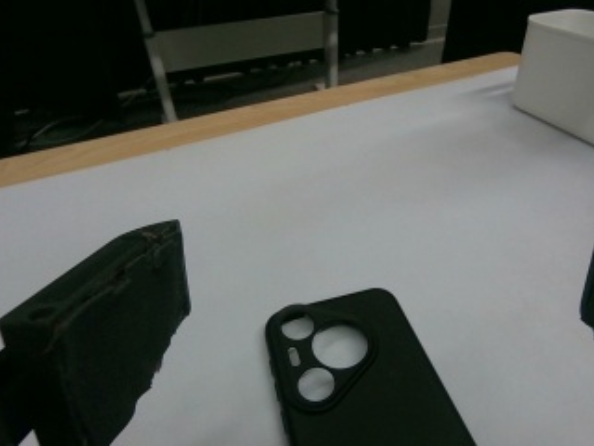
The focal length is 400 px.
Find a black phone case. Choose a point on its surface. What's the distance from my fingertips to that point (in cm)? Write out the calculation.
Where the fingertips would meet: at (384, 246), depth ≈ 11.2 cm
Black phone case: at (387, 407), depth ≈ 18.0 cm
Ahead = object depth − fingertip depth = 18.0 − 11.2 = 6.8 cm
Right of the fingertips ≈ 0.8 cm
Down from the fingertips ≈ 7.6 cm
Straight-line distance = √(ahead² + right² + down²) = √(6.8² + 0.8² + 7.6²) = 10.2 cm
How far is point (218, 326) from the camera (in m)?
0.225
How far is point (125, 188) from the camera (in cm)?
32.2
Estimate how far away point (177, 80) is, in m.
1.949
